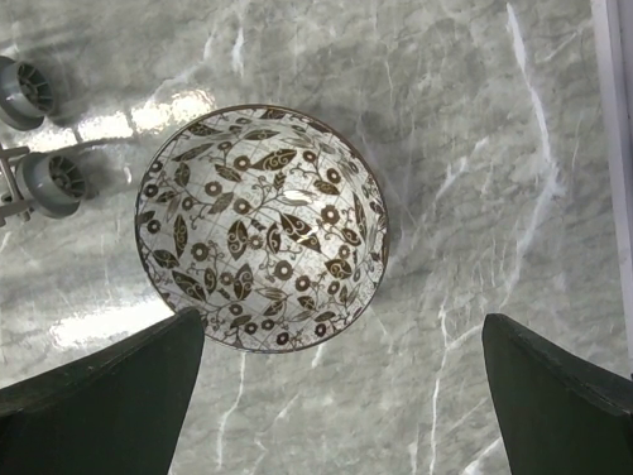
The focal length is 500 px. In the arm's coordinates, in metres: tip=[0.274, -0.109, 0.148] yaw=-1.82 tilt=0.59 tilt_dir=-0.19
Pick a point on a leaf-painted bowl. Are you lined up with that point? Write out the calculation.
Leaf-painted bowl: pixel (262, 226)
Spot straight below the gripper: (357, 238)
Offset right in the image ≈ -0.054 m
Offset up in the image ≈ 0.002 m
Image right, in the arm's axes = (cos(yaw), sin(yaw)) = (cos(-1.82), sin(-1.82)) = (-0.247, -0.969)
Image up, in the arm's axes = (-sin(yaw), cos(yaw)) = (0.969, -0.247)
Move = offset right · image right + offset up · image up = -0.054 · (-0.247, -0.969) + 0.002 · (0.969, -0.247) = (0.015, 0.052) m
Target = tip + move = (0.274, -0.109) + (0.015, 0.052) = (0.289, -0.057) m
Distance to move = √(0.015² + 0.052²) = 0.054 m
Lined up (within 0.02 m)? 0.054 ≥ 0.02, so no
